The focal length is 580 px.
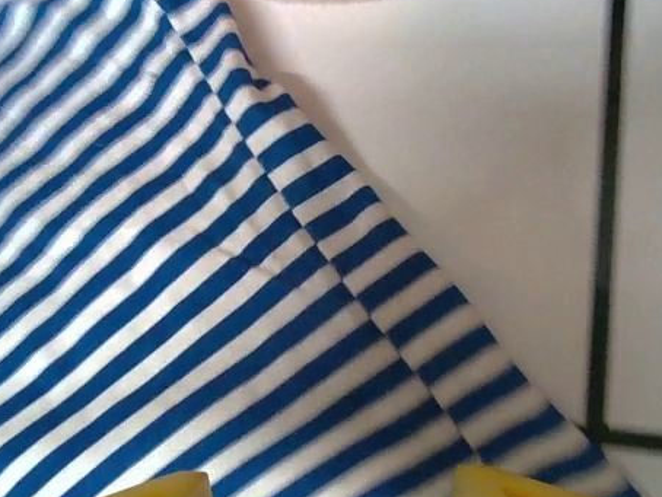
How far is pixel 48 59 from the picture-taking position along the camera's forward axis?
15.1 centimetres

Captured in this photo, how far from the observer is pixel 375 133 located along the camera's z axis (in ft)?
0.421

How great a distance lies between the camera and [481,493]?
77 millimetres

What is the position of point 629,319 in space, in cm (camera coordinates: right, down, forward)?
(5.8, 1.4, 11.1)

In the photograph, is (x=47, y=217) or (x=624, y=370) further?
(x=47, y=217)

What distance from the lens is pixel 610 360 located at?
111 mm

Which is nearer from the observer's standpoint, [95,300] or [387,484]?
[387,484]

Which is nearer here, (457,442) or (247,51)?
(457,442)

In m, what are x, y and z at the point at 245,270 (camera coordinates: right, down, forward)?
(-0.019, 0.005, 0.130)

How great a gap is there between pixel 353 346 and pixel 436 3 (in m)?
0.077

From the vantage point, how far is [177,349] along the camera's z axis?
13.1cm

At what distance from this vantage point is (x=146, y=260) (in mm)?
136

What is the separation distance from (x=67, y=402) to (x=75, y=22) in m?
0.097

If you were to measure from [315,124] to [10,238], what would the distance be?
84 mm

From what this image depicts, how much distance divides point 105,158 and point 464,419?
0.104 metres

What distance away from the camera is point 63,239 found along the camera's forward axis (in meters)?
0.142

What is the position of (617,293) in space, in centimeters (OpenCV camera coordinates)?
(5.6, 0.9, 11.3)

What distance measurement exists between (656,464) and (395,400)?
50 mm

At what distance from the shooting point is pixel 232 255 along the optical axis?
0.131m

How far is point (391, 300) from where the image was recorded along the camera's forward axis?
12.2cm

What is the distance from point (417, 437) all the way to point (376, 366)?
1.7cm
